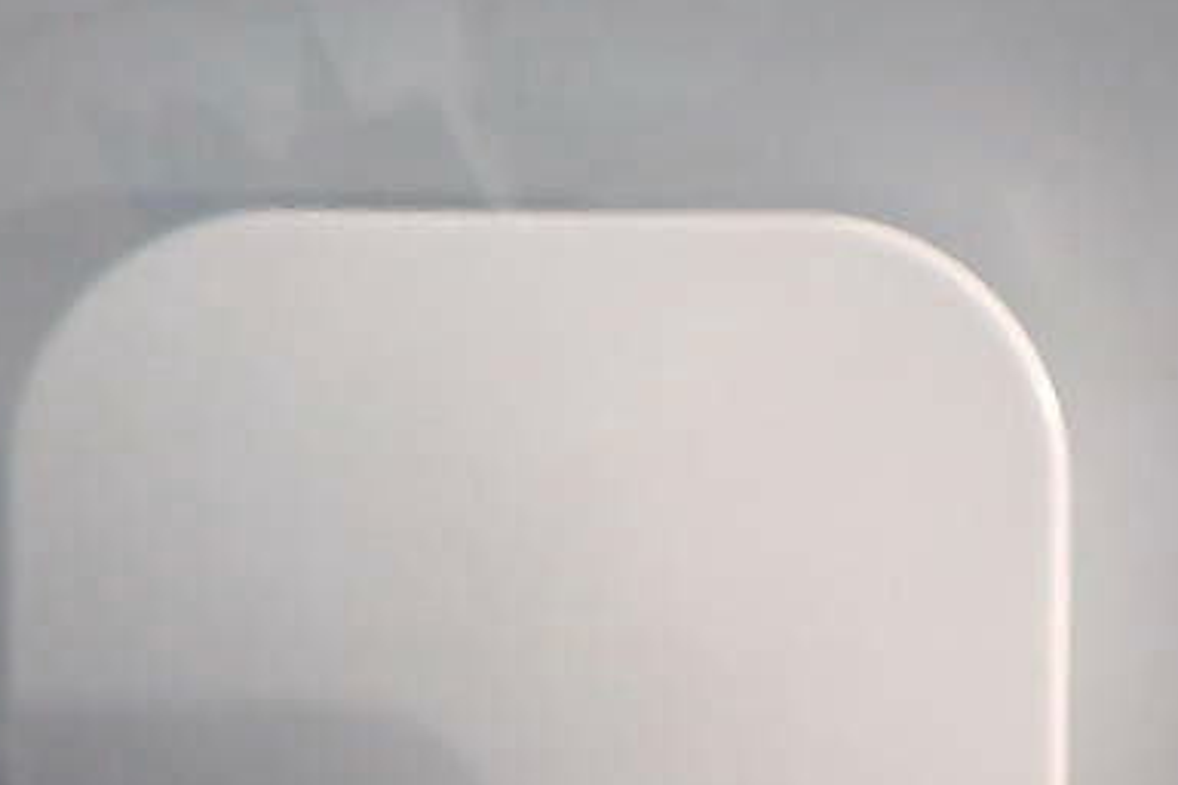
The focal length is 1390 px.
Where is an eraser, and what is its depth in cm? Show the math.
Position in the image: (532, 719)
Edge pixels: (13, 725), (1066, 725)
Span in pixels = 1066 - 13 = 1053 px
Actual span ≈ 6.5 cm
Distance = focal length * actual span / span in pixels = 1390 * 6.5 / 1053 = 8.6 cm
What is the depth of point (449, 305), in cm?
8.6
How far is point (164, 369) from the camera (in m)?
0.085
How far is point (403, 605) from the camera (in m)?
0.086
